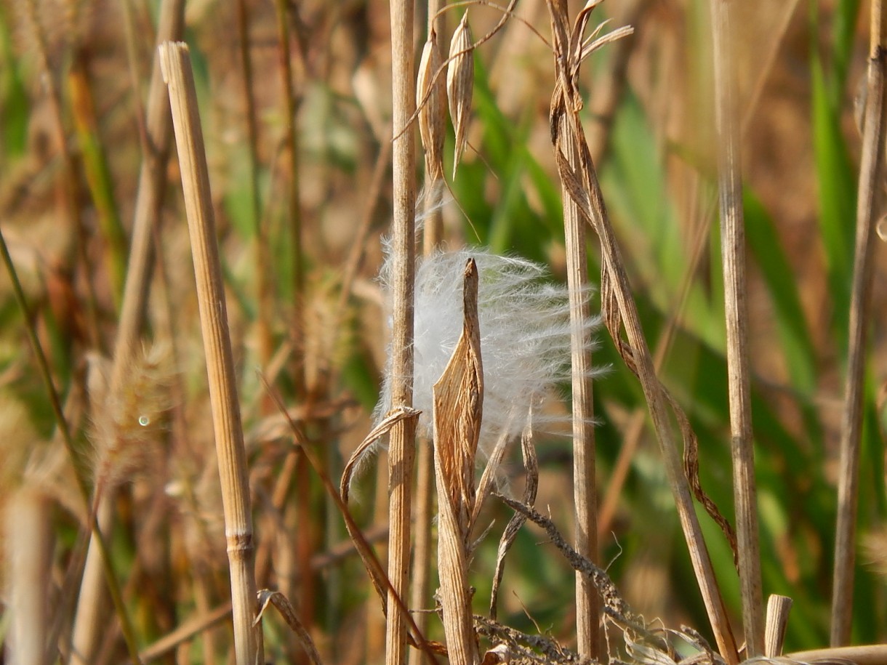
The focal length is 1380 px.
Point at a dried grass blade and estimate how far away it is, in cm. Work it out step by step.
Location: (518, 517)
Edge pixels: (490, 616), (528, 419)
Size in pixels = sqrt((528 - 490)^2 + (616 - 419)^2) = 201 px
Actual size ≈ 2.9 cm
Distance = focal length * actual size / size in pixels = 1380 * 2.9 / 201 = 19.9 cm
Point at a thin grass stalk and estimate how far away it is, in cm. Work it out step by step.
Location: (580, 418)
Edge pixels: (563, 121), (589, 657)
Size in pixels = sqrt((589 - 563)^2 + (657 - 121)^2) = 537 px
Actual size ≈ 7.8 cm
Distance = focal length * actual size / size in pixels = 1380 * 7.8 / 537 = 20.0 cm
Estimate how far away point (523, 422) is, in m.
0.205
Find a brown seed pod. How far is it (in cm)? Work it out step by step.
Location: (460, 83)
Edge pixels: (454, 176), (466, 12)
Size in pixels = sqrt((466 - 454)^2 + (176 - 12)^2) = 164 px
Actual size ≈ 2.2 cm
Distance = focal length * actual size / size in pixels = 1380 * 2.2 / 164 = 18.5 cm
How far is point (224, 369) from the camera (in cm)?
18.7
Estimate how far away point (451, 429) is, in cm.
18.7
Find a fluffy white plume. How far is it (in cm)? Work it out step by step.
Location: (504, 337)
Edge pixels: (432, 255), (550, 422)
Size in pixels = sqrt((550 - 432)^2 + (422 - 255)^2) = 204 px
Actual size ≈ 3.0 cm
Distance = focal length * actual size / size in pixels = 1380 * 3.0 / 204 = 20.3 cm
